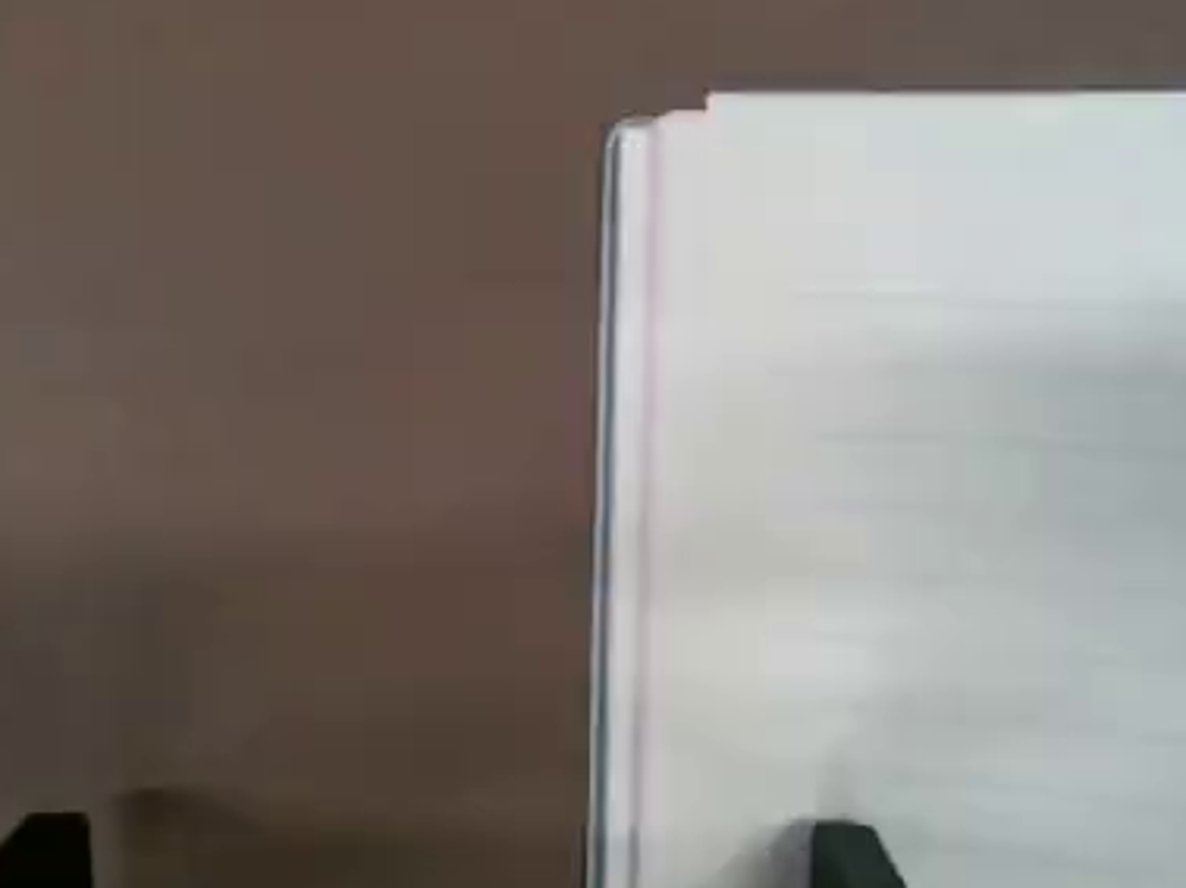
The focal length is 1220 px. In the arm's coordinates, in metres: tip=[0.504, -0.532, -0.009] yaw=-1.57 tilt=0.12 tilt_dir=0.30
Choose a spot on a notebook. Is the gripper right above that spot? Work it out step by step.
Notebook: pixel (1062, 453)
Where the gripper would land: (455, 835)
Offset right in the image ≈ 0.071 m
Offset up in the image ≈ 0.049 m
Image right, in the arm's axes = (cos(yaw), sin(yaw)) = (cos(-1.57), sin(-1.57)) = (0.001, -1.000)
Image up, in the arm's axes = (-sin(yaw), cos(yaw)) = (1.000, 0.001)
Move = offset right * image right + offset up * image up = 0.071 * (0.001, -1.000) + 0.049 * (1.000, 0.001) = (0.049, -0.071) m
Goal = tip + move = (0.504, -0.532) + (0.049, -0.071) = (0.553, -0.603) m
Length of the move = sqrt(0.049^2 + (-0.071)^2) = 0.086 m
Lined up (within 0.02 m)? 0.086 >= 0.02, so no
